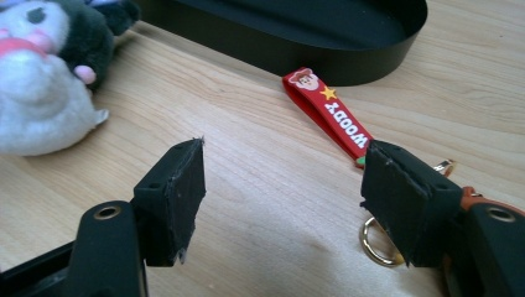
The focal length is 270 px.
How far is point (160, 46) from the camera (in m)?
0.205
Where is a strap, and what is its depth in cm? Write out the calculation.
Pixel: (332, 114)
Edge pixels: (319, 125), (342, 103)
Apparent size = √((342 - 319)² + (125 - 103)²) = 32 px
Real size ≈ 1.9 cm
Distance = focal length · real size / apparent size = 270 · 1.9 / 32 = 16.0 cm
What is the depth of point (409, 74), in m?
0.201
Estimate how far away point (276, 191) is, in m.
0.139
